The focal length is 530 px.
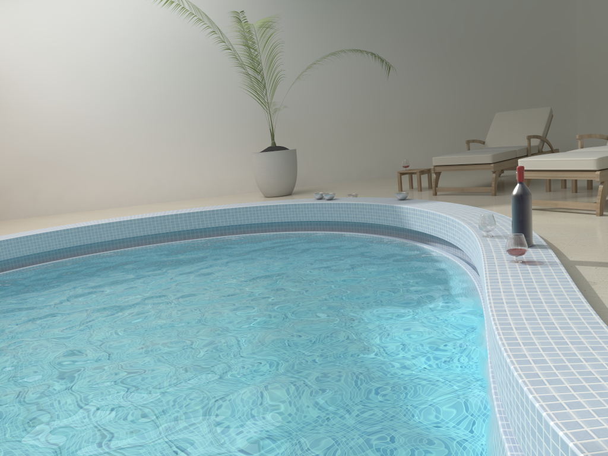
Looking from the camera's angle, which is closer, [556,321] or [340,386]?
[556,321]

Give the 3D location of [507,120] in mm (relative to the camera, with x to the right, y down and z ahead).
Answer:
(2608, -1370, 6732)

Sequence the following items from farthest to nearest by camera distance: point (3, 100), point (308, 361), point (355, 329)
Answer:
1. point (3, 100)
2. point (355, 329)
3. point (308, 361)

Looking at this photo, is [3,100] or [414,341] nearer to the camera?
[414,341]

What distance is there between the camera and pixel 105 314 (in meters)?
3.54

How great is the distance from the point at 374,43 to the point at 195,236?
4478mm

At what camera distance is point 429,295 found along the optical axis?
3269mm

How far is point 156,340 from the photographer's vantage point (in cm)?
296

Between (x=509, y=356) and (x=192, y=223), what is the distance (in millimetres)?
4921

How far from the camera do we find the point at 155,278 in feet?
14.5

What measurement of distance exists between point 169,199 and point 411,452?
7184 millimetres

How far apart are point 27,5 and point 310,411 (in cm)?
796

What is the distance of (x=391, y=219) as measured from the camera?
502 cm

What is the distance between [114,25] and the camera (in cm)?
785

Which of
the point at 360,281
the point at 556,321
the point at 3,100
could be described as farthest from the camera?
the point at 3,100

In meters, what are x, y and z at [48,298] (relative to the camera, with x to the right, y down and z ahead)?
(-1.99, 0.55, 4.11)

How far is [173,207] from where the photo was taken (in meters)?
7.47

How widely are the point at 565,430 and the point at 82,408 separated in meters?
1.88

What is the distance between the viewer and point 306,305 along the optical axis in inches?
130

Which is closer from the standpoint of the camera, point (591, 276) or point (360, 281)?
point (591, 276)

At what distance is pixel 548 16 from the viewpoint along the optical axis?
28.7 feet

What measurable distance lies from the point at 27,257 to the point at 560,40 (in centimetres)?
868

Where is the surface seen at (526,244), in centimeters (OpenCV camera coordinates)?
(106, 8, 252)
